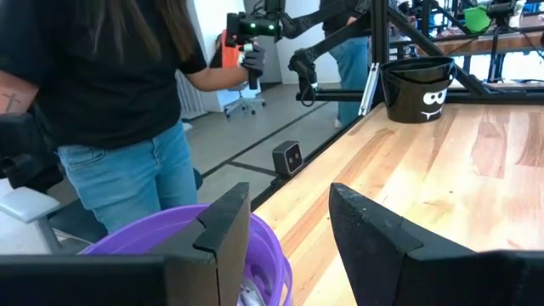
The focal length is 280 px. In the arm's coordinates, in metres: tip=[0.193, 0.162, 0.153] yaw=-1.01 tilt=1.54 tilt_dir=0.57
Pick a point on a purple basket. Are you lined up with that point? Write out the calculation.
Purple basket: at (142, 235)
Spot straight below the gripper: below the image
Gap right in the image: about -0.124 m
Gap up in the image: about 0.080 m
Image right, in the arm's axes = (cos(yaw), sin(yaw)) = (cos(-1.01), sin(-1.01)) = (0.532, -0.847)
Image up, in the arm's axes = (-sin(yaw), cos(yaw)) = (0.847, 0.532)
Move = gap right * image right + gap up * image up = -0.124 * (0.532, -0.847) + 0.080 * (0.847, 0.532) = (0.002, 0.148) m
New position = tip + move = (0.193, 0.162) + (0.002, 0.148) = (0.195, 0.310) m
Length of the move = sqrt(0.002^2 + 0.148^2) = 0.148 m
Lined up (within 0.02 m)? 0.148 >= 0.02, so no
